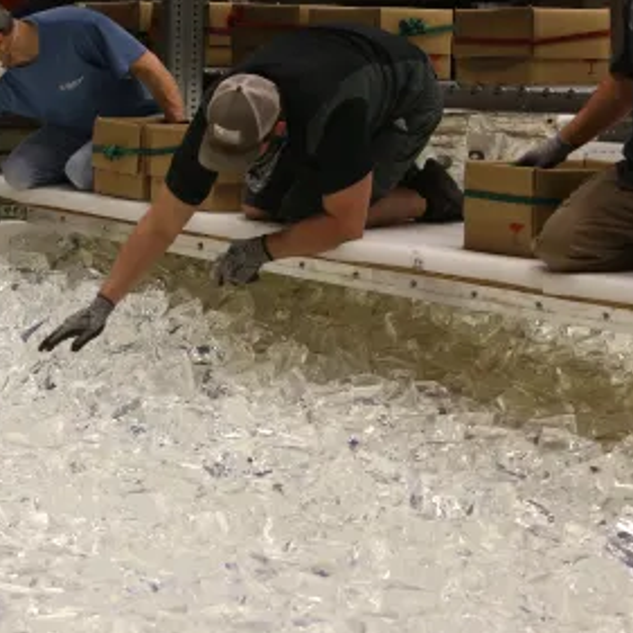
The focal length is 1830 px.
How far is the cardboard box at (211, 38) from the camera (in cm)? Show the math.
Opposite edges: (148, 34), (230, 34)
Real size ≈ 36.7 cm
Apparent size = 230 − 148 = 82 px
Depth = focal length × real size ÷ apparent size = 1830 × 36.7 ÷ 82 = 819.0 cm
